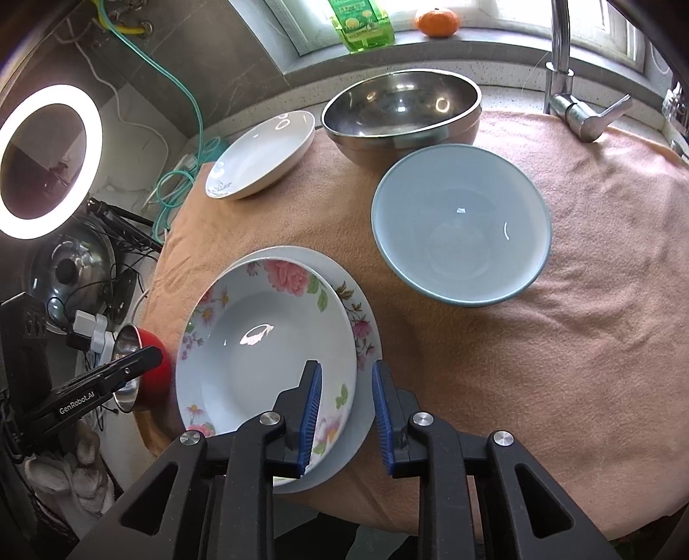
<question>is the white plate at (x=262, y=159) further away than 0.2 m from cam
A: Yes
B: No</question>
<answer>A</answer>
<question>Who's closer to the camera, the flat floral plate at (x=366, y=310) or the deep floral plate at (x=262, y=344)?
A: the flat floral plate
B: the deep floral plate</question>
<answer>A</answer>
<question>Checking: how far is the steel bowl at (x=402, y=112) from my camera right now?
A: 0.213 m
B: 0.825 m
C: 0.419 m</question>
<answer>A</answer>
